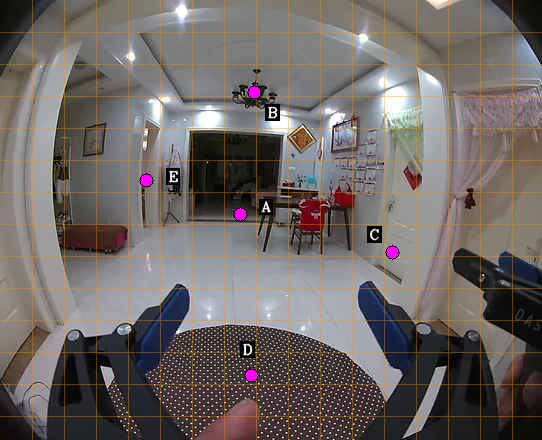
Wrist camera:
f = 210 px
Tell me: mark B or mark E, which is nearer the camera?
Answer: mark B
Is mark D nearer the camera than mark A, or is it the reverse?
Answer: mark D
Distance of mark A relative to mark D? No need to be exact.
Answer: roughly 4.6m
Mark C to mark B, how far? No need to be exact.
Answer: roughly 2.9m
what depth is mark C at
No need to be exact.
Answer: roughly 2.4m
